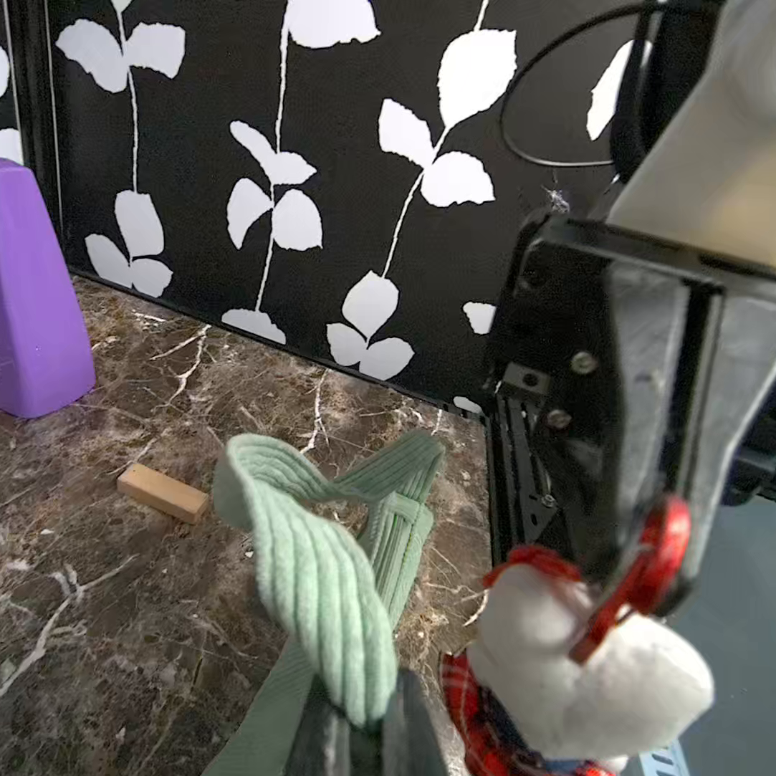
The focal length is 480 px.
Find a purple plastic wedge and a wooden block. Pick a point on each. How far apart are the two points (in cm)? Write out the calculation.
Purple plastic wedge: pixel (14, 335), depth ≈ 42.0 cm
Wooden block: pixel (143, 485), depth ≈ 42.3 cm
Difference across the image ≈ 16.5 cm
Depth difference = 42.3 - 42.0 = 0.3 cm
Distance = √(difference across the image² + depth difference²) = √(16.5² + 0.3²) = 16.5 cm
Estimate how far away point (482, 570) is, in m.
0.478
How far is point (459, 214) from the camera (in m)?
0.641
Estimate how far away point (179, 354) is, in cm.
60.6
